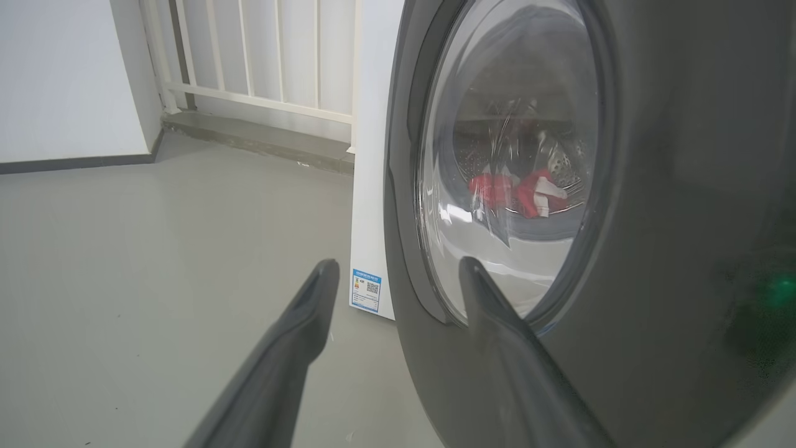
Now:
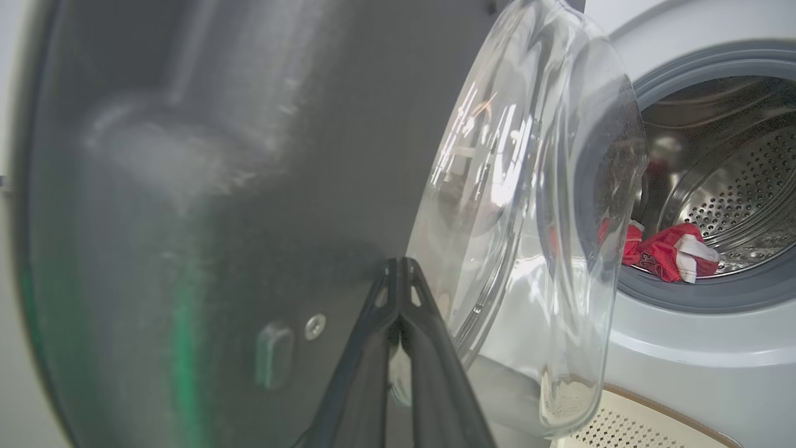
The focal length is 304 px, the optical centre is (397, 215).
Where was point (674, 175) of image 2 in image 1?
[541, 135]
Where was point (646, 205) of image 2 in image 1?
[520, 160]
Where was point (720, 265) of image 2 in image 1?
[569, 202]
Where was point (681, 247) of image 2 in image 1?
[536, 188]
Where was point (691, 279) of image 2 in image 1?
[545, 213]
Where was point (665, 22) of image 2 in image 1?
out of view
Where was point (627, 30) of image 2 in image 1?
out of view
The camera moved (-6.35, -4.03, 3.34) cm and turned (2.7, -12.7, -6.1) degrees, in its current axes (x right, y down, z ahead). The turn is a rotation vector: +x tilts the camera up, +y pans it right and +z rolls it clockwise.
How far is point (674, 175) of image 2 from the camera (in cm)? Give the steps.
Same point in image 1: (541, 135)
Lens distortion: too large to triangulate
Estimated depth ≈ 62.8 cm
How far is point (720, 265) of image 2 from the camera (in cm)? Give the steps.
Same point in image 1: (569, 202)
Lens distortion: too large to triangulate
Estimated depth ≈ 44.3 cm
